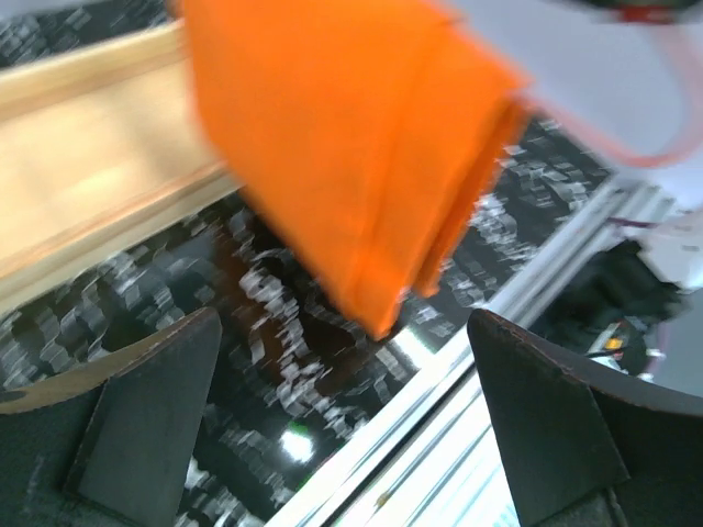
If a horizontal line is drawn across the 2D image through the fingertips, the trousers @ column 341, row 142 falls above it.
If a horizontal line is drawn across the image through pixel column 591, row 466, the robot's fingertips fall above it.
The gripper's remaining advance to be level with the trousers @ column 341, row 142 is 151 mm.
